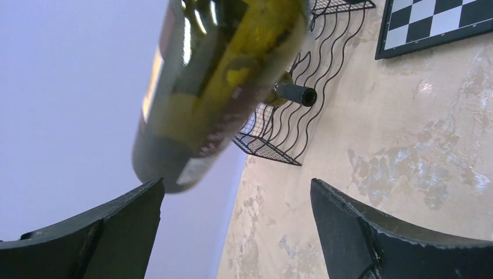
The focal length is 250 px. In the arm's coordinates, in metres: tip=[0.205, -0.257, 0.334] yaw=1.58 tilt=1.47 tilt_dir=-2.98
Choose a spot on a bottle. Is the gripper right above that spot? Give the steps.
Bottle: pixel (231, 40)
Going straight down, the gripper lands at: (464, 238)
Gap right in the picture ≈ 0.053 m, ignoring height (the point only appears left of the landing spot because of the viewpoint)
Gap up in the picture ≈ 0.045 m
Picture right, in the arm's axes = (cos(yaw), sin(yaw)) = (cos(1.58), sin(1.58)) = (-0.009, 1.000)
Picture up, in the arm's axes = (-sin(yaw), cos(yaw)) = (-1.000, -0.009)
Move = gap right · picture right + gap up · picture up = 0.053 · (-0.009, 1.000) + 0.045 · (-1.000, -0.009) = (-0.045, 0.053) m
Goal = tip + move = (0.205, -0.257) + (-0.045, 0.053) = (0.160, -0.204) m
Length of the move = √((-0.045)² + 0.053²) = 0.070 m
Lined up (within 0.02 m)? 0.070 ≥ 0.02, so no
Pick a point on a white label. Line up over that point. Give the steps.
White label: pixel (197, 165)
Going straight down, the gripper lands at: (464, 238)
Gap right in the picture ≈ -0.054 m
Gap up in the picture ≈ 0.031 m
Picture right, in the arm's axes = (cos(yaw), sin(yaw)) = (cos(1.58), sin(1.58)) = (-0.009, 1.000)
Picture up, in the arm's axes = (-sin(yaw), cos(yaw)) = (-1.000, -0.009)
Move = gap right · picture right + gap up · picture up = -0.054 · (-0.009, 1.000) + 0.031 · (-1.000, -0.009) = (-0.031, -0.054) m
Goal = tip + move = (0.205, -0.257) + (-0.031, -0.054) = (0.174, -0.311) m
Length of the move = √((-0.031)² + (-0.054)²) = 0.062 m
Lined up already (within 0.02 m)? 0.062 ≥ 0.02, so no
